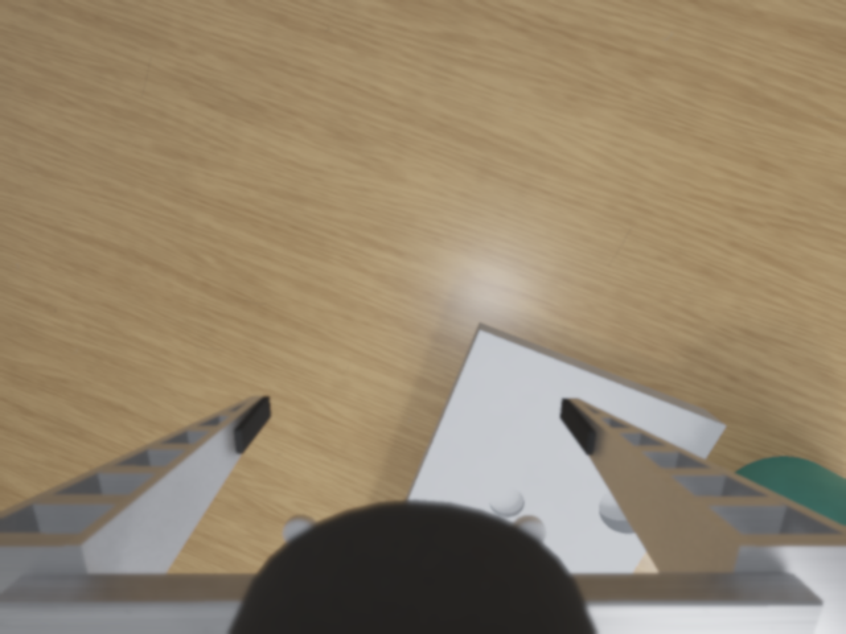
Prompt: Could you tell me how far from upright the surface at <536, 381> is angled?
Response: Around 90 degrees

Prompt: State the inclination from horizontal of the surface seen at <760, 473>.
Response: Around 84 degrees

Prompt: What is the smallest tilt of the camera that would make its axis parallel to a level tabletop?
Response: Around 76 degrees

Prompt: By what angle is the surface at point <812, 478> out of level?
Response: Around 85 degrees

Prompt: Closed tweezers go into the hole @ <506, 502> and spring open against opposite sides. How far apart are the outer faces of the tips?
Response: Around 2.5 cm

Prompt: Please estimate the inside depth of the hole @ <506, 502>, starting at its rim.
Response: Around 0.4 cm

